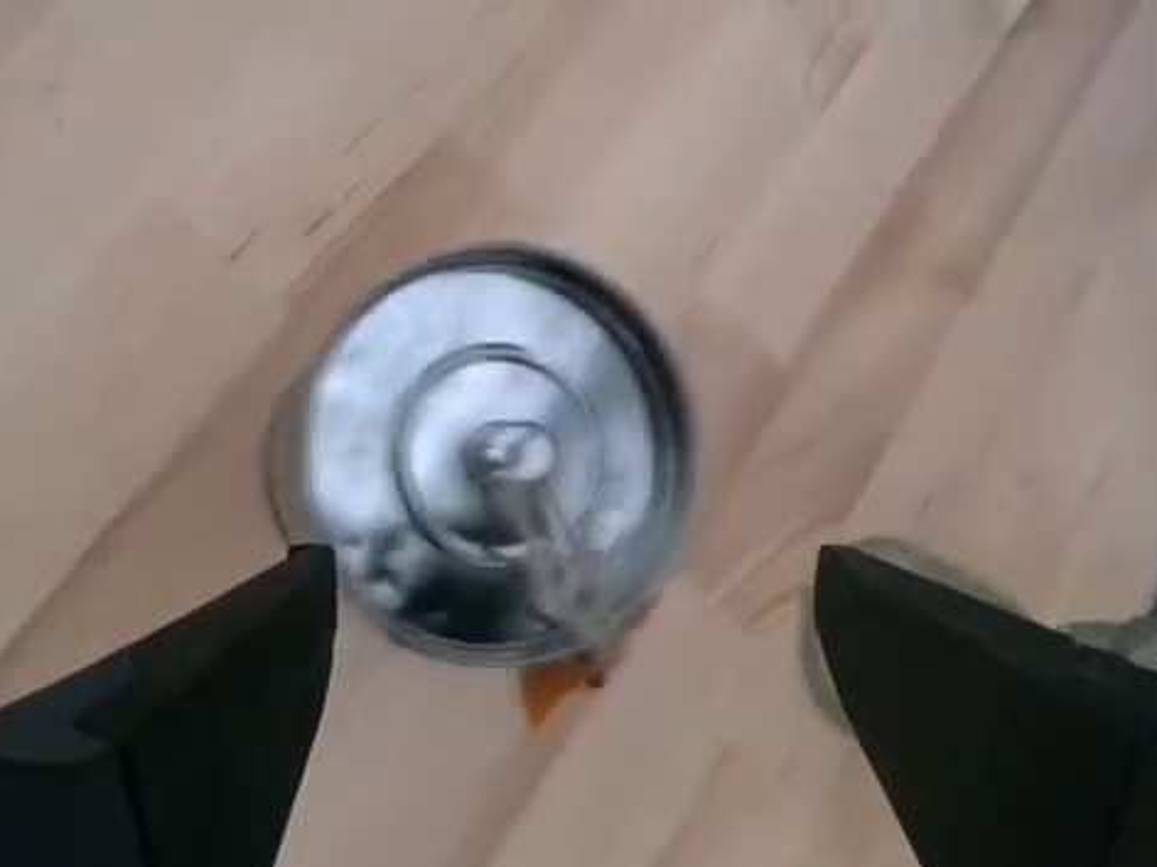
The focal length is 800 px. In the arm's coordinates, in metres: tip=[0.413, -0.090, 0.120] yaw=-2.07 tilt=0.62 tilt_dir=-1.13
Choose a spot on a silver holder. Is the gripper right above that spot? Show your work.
Silver holder: pixel (487, 455)
Going straight down, the gripper lands at: (497, 582)
Gap right in the image ≈ -0.003 m
Gap up in the image ≈ 0.022 m
Image right, in the arm's axes = (cos(yaw), sin(yaw)) = (cos(-2.07), sin(-2.07)) = (-0.479, -0.878)
Image up, in the arm's axes = (-sin(yaw), cos(yaw)) = (0.878, -0.479)
Move = gap right × image right + gap up × image up = -0.003 × (-0.479, -0.878) + 0.022 × (0.878, -0.479) = (0.021, -0.008) m
Target = tip + move = (0.413, -0.090) + (0.021, -0.008) = (0.434, -0.098) m
Length of the move = √(0.021² + (-0.008)²) = 0.022 m
Lined up (within 0.02 m)? 0.022 ≥ 0.02, so no
